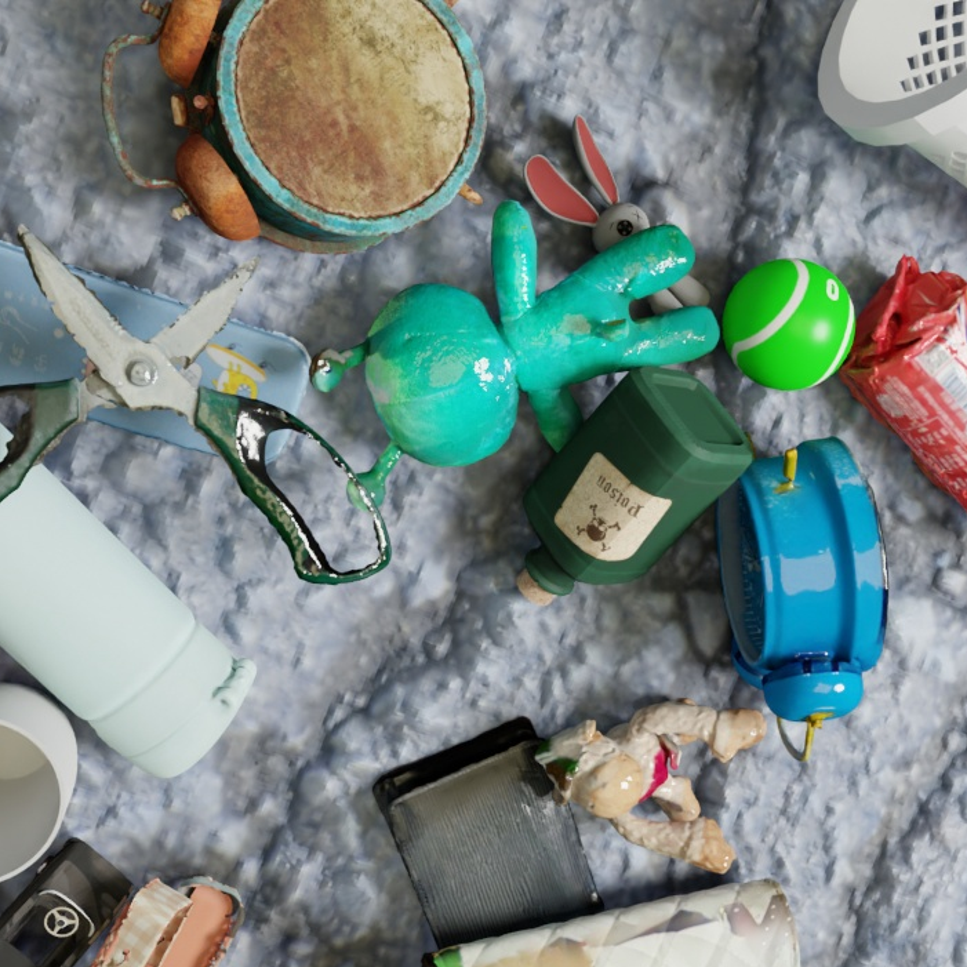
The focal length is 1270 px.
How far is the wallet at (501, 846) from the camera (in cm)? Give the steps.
Opposite edges: (454, 745), (531, 928)
True size ≈ 10.1 cm
Size in pixels = √((531 - 454)² + (928 - 745)²) = 199 px
Distance = focal length × true size / size in pixels = 1270 × 10.1 / 199 = 64.5 cm
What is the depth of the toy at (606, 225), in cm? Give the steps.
Opposite edges: (574, 119), (708, 305)
True size ≈ 11.2 cm
Size in pixels = √((708 - 574)² + (305 - 119)²) = 229 px
Distance = focal length × true size / size in pixels = 1270 × 11.2 / 229 = 62.1 cm
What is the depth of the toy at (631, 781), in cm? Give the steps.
Opposite edges: (549, 739), (762, 739)
True size ≈ 10.6 cm
Size in pixels = 762 - 549 = 213 px
Distance = focal length × true size / size in pixels = 1270 × 10.6 / 213 = 63.2 cm
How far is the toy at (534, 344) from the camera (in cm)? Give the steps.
Opposite edges: (356, 476), (694, 261)
True size ≈ 18.5 cm
Size in pixels = √((694 - 356)² + (476 - 261)²) = 401 px
Distance = focal length × true size / size in pixels = 1270 × 18.5 / 401 = 58.6 cm
